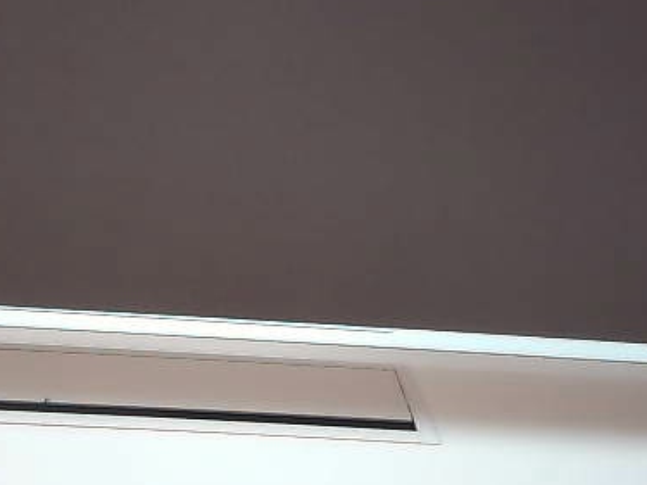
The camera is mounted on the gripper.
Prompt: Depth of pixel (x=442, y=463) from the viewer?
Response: 495 millimetres

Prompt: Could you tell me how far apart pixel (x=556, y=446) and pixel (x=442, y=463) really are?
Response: 89 millimetres

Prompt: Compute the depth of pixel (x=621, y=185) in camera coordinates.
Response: 622 millimetres

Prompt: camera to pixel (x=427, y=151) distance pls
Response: 600 millimetres

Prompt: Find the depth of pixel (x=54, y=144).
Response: 575 millimetres

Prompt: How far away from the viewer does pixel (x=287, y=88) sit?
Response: 577 millimetres

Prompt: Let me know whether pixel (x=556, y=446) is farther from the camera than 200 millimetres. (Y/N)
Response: Y

